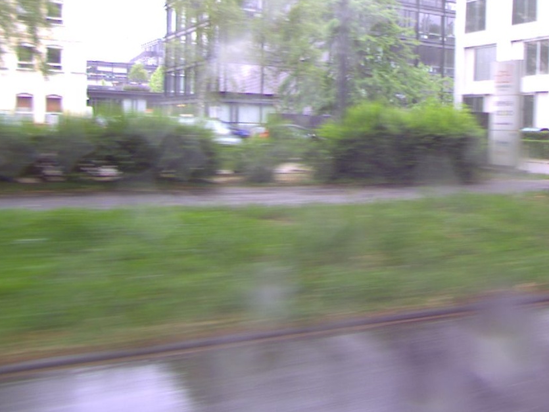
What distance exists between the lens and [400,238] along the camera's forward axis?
7.32 meters

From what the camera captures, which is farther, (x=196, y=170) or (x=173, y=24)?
(x=173, y=24)

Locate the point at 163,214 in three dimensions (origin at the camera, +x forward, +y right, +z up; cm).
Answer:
(930, -149, -10)

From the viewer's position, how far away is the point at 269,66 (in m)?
33.9

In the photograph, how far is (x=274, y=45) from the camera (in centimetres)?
3319

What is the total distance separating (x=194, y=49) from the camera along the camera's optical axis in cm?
3469

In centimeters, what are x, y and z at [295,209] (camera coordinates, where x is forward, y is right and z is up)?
(1061, 37, -5)

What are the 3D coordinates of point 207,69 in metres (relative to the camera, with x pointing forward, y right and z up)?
(35.45, -3.56, 7.11)

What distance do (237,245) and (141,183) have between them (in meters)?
6.17

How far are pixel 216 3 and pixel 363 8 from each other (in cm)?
1395

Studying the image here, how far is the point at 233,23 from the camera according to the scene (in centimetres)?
3280

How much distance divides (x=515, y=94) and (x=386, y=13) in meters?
28.4

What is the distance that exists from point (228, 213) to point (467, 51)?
4050 centimetres

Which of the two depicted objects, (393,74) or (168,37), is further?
(393,74)

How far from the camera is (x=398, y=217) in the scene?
9.06m

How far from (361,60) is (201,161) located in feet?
113

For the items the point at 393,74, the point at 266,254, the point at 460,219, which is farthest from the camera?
the point at 393,74

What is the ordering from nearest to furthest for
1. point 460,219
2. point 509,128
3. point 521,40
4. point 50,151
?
point 460,219 → point 50,151 → point 509,128 → point 521,40

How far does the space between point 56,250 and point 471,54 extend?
42.2 meters

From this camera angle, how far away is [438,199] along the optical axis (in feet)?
39.5

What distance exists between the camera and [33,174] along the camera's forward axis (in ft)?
42.8

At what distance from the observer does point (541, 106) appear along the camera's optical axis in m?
39.1

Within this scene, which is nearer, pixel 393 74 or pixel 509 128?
pixel 509 128
